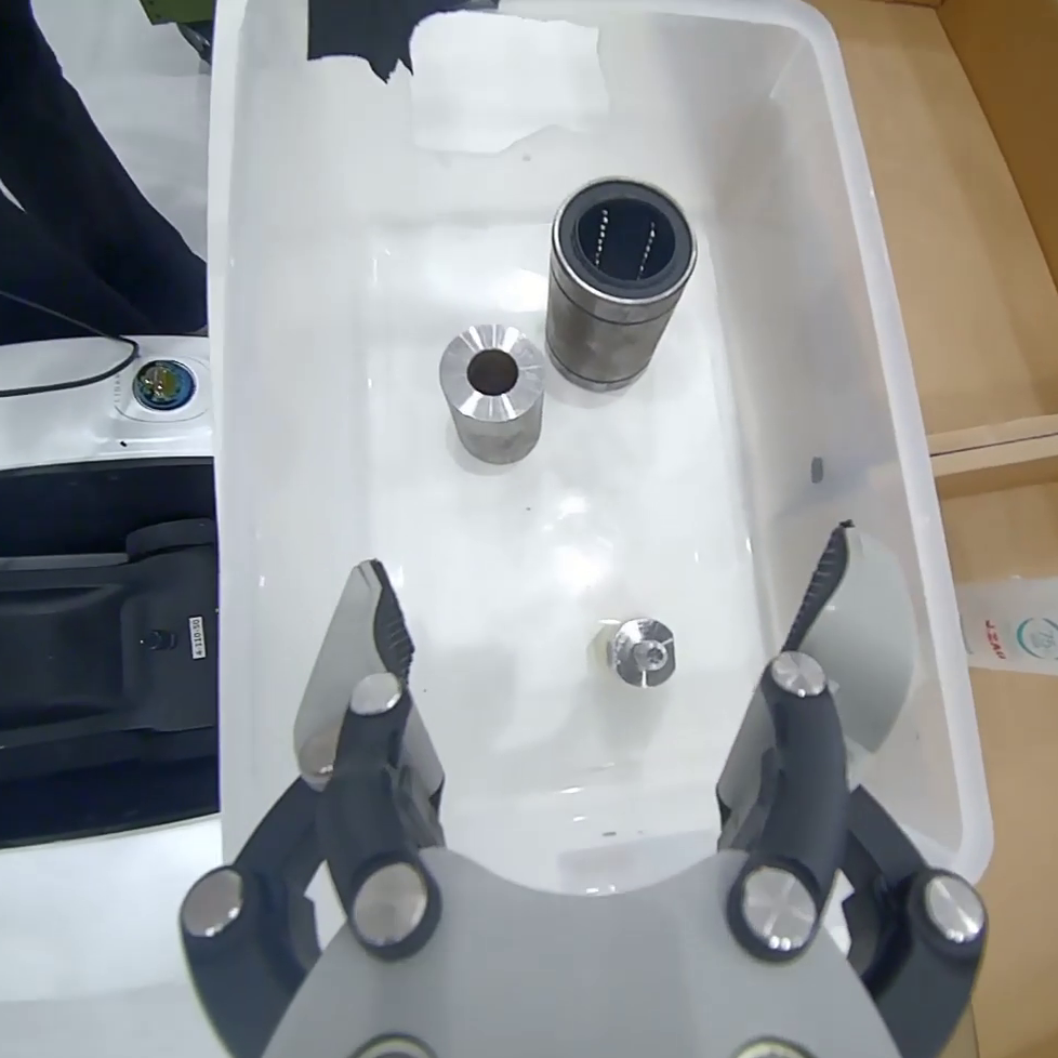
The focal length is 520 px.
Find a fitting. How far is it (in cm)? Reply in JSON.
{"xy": [637, 650], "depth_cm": 19.5}
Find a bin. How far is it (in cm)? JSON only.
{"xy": [874, 323], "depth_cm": 16.0}
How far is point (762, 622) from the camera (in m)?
0.24
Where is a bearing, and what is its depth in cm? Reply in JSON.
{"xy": [612, 293], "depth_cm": 17.6}
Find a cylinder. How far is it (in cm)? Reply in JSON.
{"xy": [493, 393], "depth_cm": 19.8}
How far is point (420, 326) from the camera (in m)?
0.24
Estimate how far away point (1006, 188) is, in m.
0.29
